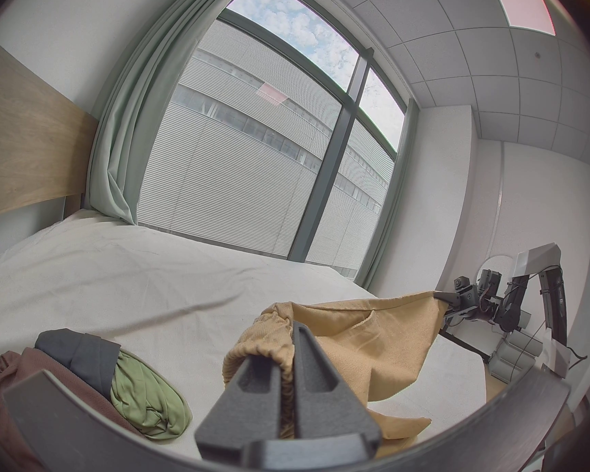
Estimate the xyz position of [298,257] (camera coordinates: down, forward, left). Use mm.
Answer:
(189, 1535, -35)

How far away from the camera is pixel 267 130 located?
1176mm

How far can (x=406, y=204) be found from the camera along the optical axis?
1.954 m

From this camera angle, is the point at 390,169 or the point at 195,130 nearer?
the point at 195,130

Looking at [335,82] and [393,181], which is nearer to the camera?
[335,82]

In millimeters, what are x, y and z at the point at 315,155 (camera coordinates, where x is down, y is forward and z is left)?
(-724, 1507, -192)

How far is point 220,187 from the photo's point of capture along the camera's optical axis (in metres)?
1.083

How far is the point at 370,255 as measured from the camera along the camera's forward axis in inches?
78.80

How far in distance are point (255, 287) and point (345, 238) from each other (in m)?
1.337

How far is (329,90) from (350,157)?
68.8cm

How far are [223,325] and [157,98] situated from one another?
1092 mm

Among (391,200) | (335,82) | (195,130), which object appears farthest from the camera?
(391,200)

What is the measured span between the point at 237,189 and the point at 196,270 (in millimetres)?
691

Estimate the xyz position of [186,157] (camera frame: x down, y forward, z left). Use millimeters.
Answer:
(-476, 898, 650)

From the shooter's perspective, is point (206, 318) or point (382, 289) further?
point (382, 289)

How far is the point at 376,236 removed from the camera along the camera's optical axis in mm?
1988

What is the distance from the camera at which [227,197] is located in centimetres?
112.6

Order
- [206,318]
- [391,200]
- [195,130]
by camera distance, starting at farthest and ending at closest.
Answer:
[391,200], [195,130], [206,318]

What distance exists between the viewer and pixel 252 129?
1105mm

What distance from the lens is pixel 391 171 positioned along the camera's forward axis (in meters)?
2.132

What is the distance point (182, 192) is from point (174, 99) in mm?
587

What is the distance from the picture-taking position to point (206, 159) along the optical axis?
987 millimetres

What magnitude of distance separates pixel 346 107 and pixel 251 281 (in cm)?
180.2
